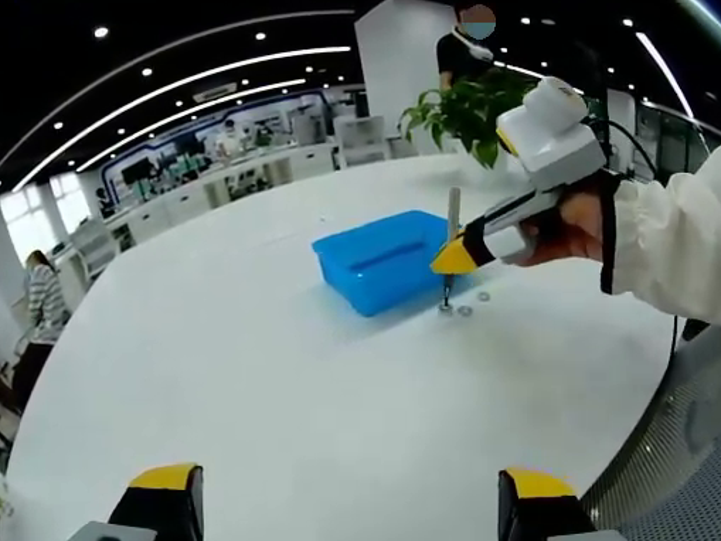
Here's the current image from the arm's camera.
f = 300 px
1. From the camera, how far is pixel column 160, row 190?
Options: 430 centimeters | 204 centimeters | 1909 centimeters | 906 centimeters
430 centimeters
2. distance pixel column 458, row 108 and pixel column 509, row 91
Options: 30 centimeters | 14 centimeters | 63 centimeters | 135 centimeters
14 centimeters
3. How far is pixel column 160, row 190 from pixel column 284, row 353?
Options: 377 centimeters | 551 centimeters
551 centimeters
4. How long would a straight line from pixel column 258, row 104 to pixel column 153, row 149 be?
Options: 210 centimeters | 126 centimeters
210 centimeters
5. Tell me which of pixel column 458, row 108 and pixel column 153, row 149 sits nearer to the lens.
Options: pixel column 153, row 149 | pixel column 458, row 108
pixel column 458, row 108
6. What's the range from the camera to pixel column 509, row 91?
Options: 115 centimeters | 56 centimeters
56 centimeters
